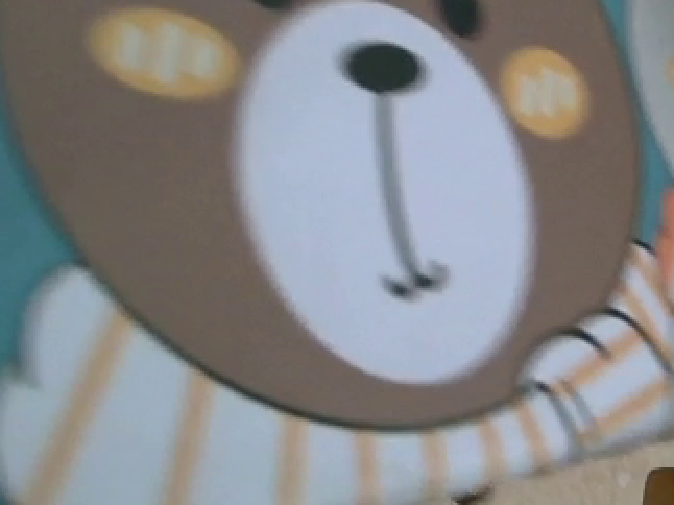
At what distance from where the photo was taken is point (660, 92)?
0.228ft

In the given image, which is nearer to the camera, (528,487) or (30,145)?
(30,145)

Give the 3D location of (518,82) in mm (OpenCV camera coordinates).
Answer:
(14, -13, 61)

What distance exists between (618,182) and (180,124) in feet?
0.118

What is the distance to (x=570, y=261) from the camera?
60 mm

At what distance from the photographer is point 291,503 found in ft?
0.151

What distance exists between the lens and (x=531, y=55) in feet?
0.206

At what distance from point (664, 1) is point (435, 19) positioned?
2.8cm

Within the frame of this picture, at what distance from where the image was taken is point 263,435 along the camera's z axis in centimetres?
4.6

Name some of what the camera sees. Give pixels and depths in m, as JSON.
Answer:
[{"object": "tin", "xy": [339, 113], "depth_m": 0.053}]

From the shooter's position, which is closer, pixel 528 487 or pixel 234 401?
pixel 234 401

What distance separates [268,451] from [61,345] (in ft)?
0.040

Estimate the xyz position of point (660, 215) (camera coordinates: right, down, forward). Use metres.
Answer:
(0.027, -0.003, 0.066)

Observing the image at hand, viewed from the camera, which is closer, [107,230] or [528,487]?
[107,230]

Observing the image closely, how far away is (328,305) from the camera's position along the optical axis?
0.050m

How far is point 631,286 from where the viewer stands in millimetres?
62

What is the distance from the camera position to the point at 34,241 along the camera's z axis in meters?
0.043
